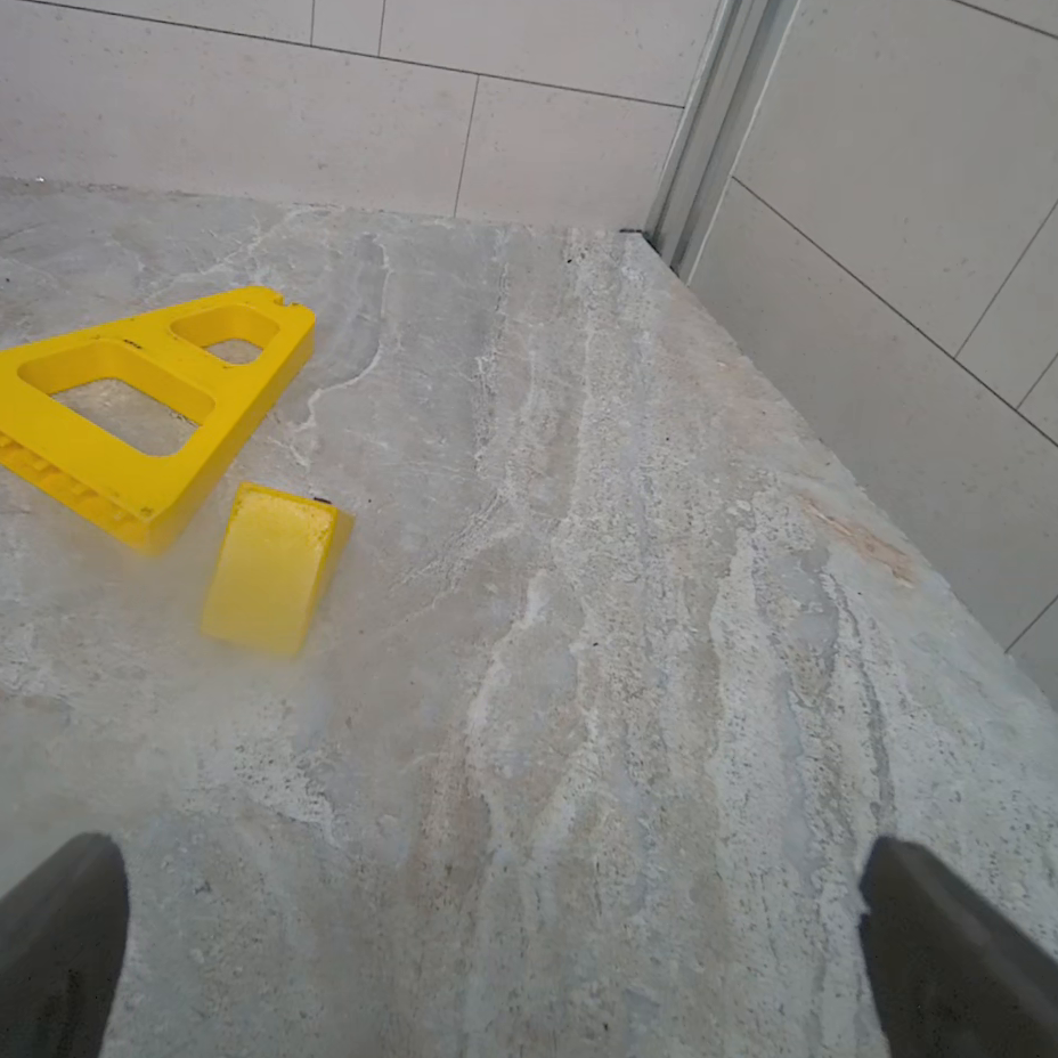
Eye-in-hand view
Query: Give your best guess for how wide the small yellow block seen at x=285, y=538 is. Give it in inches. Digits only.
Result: 1.2
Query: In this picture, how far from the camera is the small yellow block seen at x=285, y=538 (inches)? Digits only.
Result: 8.6
